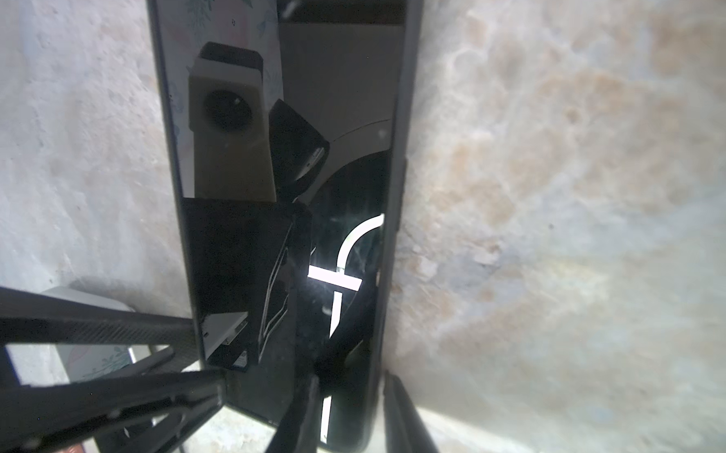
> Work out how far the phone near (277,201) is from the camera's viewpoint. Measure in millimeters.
Around 86 mm
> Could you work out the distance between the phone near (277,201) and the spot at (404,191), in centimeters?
Around 3.9 cm
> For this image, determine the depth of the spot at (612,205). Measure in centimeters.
Around 6.6 cm
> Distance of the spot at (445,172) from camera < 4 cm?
Nope
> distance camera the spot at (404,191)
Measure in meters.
Around 0.079 m
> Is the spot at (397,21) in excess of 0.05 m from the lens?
Yep
